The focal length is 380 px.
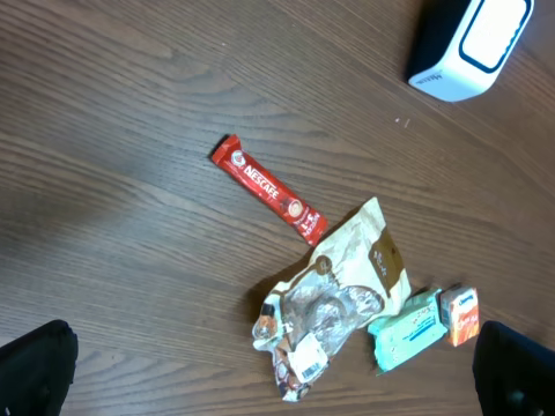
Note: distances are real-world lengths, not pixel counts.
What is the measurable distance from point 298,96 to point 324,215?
5.35 inches

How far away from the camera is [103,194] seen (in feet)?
1.075

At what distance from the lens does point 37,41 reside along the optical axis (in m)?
0.292

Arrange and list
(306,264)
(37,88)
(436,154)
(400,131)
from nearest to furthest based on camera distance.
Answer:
1. (37,88)
2. (306,264)
3. (400,131)
4. (436,154)

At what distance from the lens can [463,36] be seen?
16.02 inches

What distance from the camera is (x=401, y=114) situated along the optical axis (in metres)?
0.470

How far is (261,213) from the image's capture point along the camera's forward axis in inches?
15.75

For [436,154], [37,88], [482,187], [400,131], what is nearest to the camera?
[37,88]

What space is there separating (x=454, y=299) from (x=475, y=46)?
32.6 cm

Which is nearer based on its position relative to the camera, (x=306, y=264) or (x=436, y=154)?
(x=306, y=264)

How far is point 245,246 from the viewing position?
0.397m

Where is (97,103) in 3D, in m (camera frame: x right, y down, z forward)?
(-0.154, -0.090, 0.317)

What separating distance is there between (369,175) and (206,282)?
23.1 centimetres

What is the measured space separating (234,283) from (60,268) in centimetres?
16.4

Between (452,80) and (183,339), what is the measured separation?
1.355ft

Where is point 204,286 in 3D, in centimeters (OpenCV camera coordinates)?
(-7.5, 8.0, 38.1)

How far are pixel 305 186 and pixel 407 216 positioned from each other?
16.3cm

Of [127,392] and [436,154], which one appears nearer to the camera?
[127,392]

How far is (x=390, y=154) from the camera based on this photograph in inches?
18.51

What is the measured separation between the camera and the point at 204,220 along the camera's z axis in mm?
372

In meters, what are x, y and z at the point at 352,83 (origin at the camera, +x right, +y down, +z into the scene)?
(0.085, -0.142, 0.431)

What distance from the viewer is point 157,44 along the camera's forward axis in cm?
33.3

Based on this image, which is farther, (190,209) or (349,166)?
(349,166)
